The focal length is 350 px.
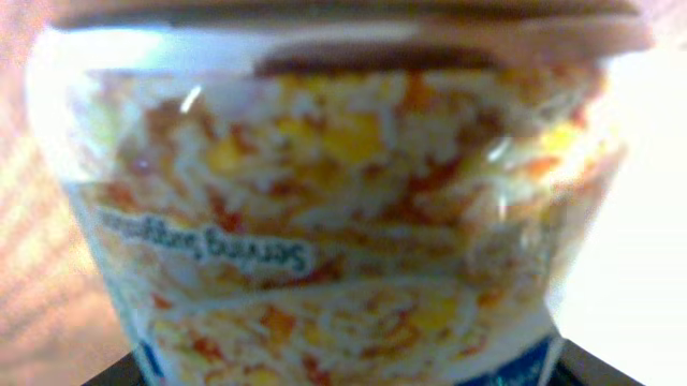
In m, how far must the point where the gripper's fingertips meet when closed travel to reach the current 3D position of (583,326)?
0.070

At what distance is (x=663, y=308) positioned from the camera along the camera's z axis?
3.64 inches

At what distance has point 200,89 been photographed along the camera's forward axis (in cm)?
9.1

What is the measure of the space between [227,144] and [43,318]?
0.511 feet

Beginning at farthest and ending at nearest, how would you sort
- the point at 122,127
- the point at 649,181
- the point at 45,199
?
1. the point at 45,199
2. the point at 122,127
3. the point at 649,181

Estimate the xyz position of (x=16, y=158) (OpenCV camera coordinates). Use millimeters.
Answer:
(-111, -11, 118)

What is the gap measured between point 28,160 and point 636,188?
0.179 metres

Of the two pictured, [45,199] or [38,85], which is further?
[45,199]

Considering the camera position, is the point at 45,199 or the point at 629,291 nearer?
the point at 629,291

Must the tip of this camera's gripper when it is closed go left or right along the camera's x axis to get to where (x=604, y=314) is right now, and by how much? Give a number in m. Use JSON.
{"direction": "right", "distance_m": 0.074}

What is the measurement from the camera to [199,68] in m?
0.090

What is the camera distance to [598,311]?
3.80 inches

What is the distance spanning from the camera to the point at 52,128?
0.108 m

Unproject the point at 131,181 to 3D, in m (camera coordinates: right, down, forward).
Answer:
(-0.064, -0.003, 0.106)

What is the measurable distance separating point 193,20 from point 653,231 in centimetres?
12.5

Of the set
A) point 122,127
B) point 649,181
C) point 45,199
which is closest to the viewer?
point 649,181

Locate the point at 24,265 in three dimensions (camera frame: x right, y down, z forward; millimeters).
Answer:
(-137, 32, 149)

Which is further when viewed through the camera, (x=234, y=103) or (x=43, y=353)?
(x=43, y=353)

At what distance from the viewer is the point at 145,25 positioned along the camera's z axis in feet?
0.292

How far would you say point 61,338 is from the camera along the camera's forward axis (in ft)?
0.568

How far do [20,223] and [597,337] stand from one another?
0.673 ft

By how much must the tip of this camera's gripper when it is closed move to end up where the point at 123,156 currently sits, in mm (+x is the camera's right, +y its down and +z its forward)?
(-65, -45, 9)

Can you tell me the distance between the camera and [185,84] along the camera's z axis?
0.301 ft

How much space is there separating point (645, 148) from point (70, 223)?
17.7 centimetres

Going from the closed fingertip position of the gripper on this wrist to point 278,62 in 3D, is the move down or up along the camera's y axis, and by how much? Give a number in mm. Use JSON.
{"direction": "up", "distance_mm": 66}

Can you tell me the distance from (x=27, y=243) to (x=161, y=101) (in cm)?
10.3

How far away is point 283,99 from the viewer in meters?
0.087
